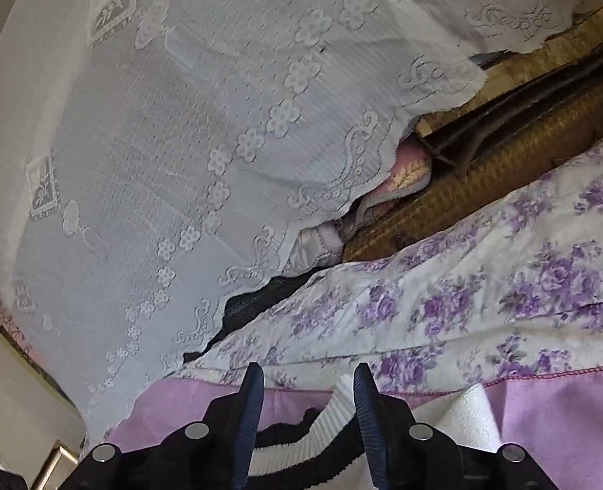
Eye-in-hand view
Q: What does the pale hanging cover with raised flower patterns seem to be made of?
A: It seems to be made of a thin, lacy fabric.
Q: Give me the range from the camera to the floral purple bedspread near (538,292). Reply in plain English.
A: About 6.1 in.
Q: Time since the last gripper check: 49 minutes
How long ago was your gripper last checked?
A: 49 minutes ago.
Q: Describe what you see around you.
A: The view is tilted, with a pale lacy cloth draped across the upper left and white fabric with purple flowers on the right. Below them are a purple cloth and a black and white striped knitted item, with my dark gripper fingers in front. Some brown material and folded cloth show from under the lacy cover.
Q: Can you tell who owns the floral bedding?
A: No, I can't tell from the photo who it belongs to.
